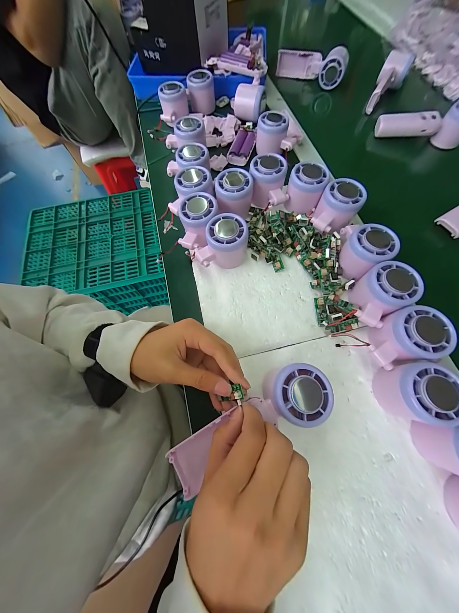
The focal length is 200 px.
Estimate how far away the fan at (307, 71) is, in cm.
49.3
